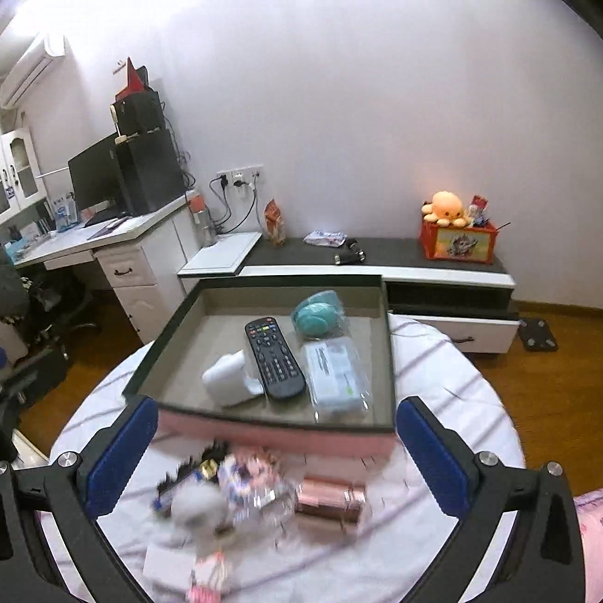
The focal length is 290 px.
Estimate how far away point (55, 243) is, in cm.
137.3
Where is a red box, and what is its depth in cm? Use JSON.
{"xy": [441, 241], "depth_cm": 99.9}
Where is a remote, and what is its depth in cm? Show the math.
Pixel: (281, 375)
Edges: (257, 364), (291, 352)
Size in pixels = sqrt((291 - 257)**2 + (364 - 352)**2) = 36 px
Actual size ~ 4.2 cm
Distance from the camera = focal length * actual size / size in pixels = 290 * 4.2 / 36 = 33.8 cm
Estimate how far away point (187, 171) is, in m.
1.312
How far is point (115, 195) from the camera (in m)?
1.311
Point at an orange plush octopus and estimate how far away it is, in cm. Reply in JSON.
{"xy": [444, 210], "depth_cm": 93.1}
